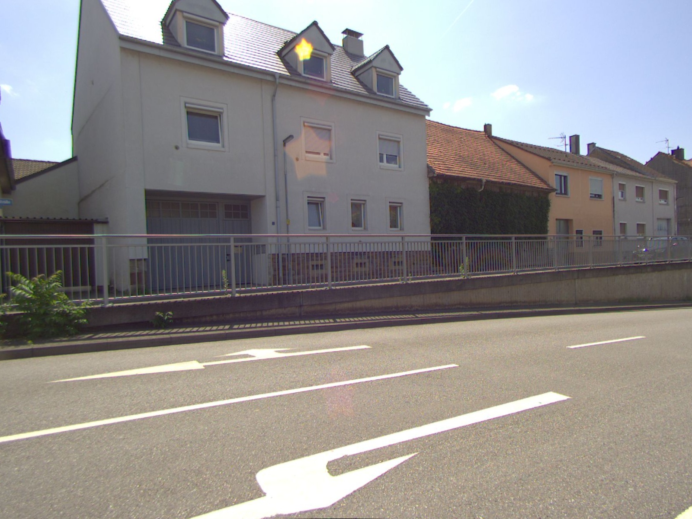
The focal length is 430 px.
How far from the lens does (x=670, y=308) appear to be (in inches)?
657

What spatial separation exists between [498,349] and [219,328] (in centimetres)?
538

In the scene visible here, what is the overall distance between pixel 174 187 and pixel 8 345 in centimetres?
825

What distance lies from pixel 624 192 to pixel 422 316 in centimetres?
3206

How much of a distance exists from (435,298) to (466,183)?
1234cm

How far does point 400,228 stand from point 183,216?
9.74 meters

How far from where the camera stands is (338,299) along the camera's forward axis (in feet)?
35.0

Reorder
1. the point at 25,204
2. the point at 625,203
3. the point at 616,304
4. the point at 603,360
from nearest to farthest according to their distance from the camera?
the point at 603,360
the point at 616,304
the point at 25,204
the point at 625,203

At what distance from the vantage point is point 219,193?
15206mm

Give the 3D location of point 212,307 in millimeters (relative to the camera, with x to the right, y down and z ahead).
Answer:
(-2827, 976, 8955)

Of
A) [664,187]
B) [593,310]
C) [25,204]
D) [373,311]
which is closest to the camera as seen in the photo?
[373,311]

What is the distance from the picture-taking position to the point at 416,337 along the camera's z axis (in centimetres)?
864

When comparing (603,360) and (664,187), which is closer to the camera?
(603,360)

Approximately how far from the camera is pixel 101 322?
7.82m

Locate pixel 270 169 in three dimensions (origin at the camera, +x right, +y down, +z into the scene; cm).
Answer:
(-290, -331, 1626)

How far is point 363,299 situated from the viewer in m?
11.2

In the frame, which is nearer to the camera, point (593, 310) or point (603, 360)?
point (603, 360)

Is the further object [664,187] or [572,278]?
[664,187]

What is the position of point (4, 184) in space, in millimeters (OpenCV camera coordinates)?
(-13076, -2739, 16140)

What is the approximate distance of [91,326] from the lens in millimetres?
7734

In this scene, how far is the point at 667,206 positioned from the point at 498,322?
39.3m

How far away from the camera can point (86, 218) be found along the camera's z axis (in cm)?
1771

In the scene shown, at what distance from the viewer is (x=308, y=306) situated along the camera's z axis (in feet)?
33.7
